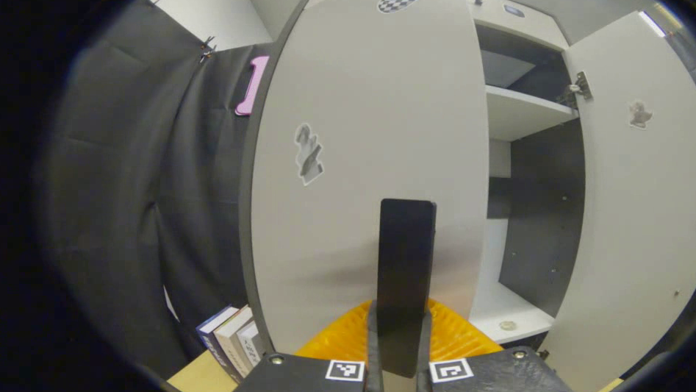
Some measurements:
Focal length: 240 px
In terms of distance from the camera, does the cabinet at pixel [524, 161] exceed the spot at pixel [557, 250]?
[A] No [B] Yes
[B]

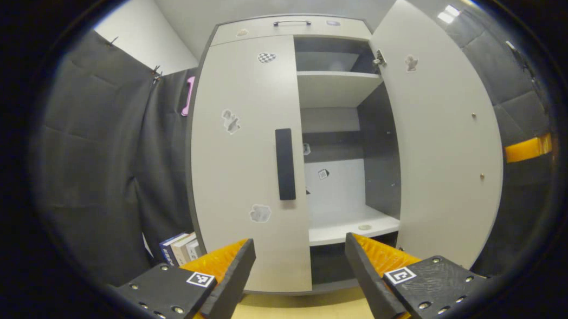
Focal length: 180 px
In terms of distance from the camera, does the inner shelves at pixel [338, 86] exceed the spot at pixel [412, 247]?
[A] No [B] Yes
[B]

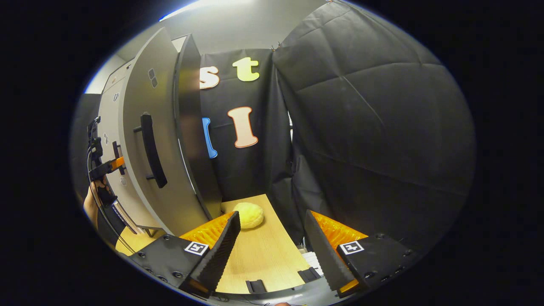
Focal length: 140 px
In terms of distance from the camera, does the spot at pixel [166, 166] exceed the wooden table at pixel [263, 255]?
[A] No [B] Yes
[A]

